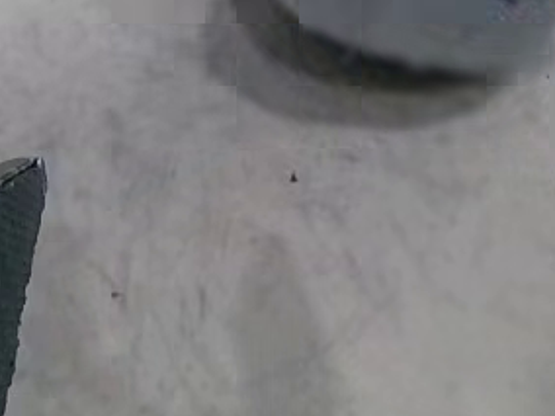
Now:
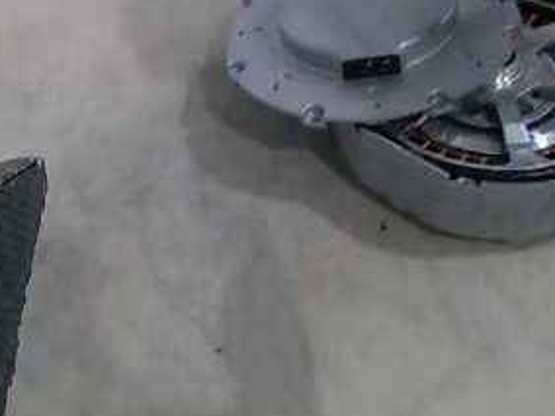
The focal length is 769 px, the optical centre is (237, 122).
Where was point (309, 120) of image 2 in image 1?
moved
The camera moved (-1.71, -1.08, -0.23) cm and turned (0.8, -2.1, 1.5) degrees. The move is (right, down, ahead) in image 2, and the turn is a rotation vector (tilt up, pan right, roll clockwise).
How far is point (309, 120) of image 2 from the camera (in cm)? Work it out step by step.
Match in image 1: it moved, so can't triangulate
Depth ~ 20.6 cm
